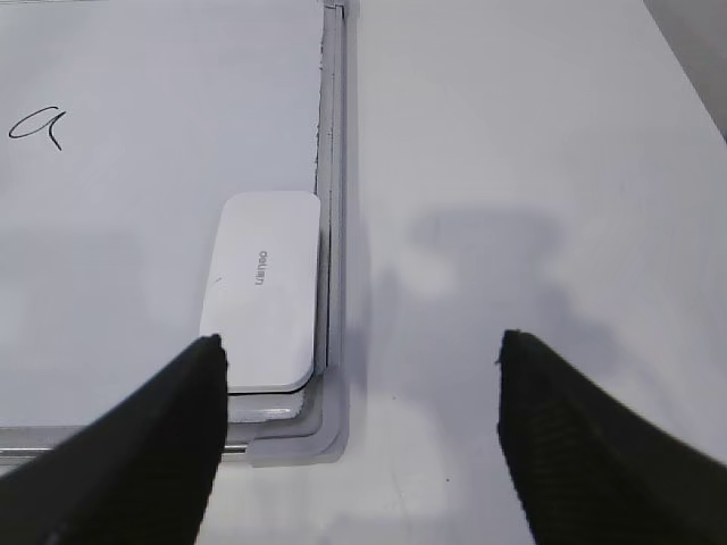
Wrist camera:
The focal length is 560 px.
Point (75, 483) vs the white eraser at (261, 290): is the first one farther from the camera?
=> No
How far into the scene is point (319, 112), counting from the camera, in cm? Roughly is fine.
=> The camera is 44cm from point (319, 112).
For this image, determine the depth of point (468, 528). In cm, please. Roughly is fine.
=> I'd estimate 28cm.
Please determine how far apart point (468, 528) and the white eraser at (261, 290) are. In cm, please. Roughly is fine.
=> About 16cm apart.
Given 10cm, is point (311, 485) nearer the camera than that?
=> No
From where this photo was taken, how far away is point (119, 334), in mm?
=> Approximately 332mm.
